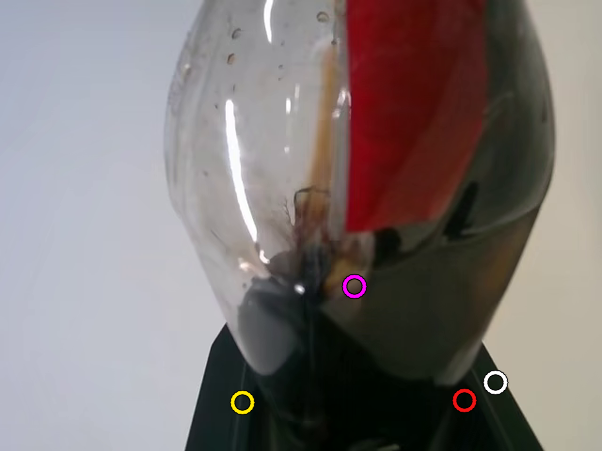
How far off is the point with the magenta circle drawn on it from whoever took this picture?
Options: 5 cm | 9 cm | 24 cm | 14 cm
9 cm
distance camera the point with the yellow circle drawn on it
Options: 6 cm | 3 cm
6 cm
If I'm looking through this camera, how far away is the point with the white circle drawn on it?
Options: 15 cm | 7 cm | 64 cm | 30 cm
7 cm
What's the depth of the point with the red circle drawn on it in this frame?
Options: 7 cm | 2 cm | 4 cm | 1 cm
7 cm
